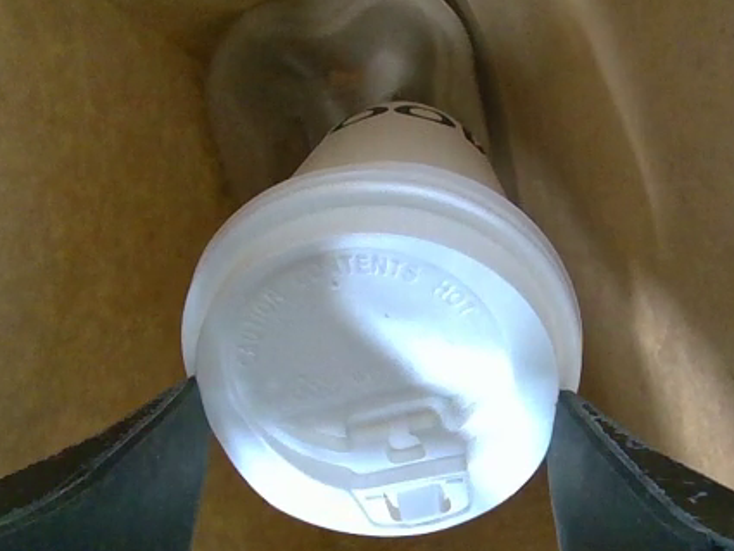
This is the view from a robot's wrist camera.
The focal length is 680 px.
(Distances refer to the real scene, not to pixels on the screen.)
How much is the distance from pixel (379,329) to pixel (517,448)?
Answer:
4.0 centimeters.
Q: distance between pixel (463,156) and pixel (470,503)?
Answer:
8.5 centimeters.
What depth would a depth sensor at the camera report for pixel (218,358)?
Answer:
13.8 centimeters.
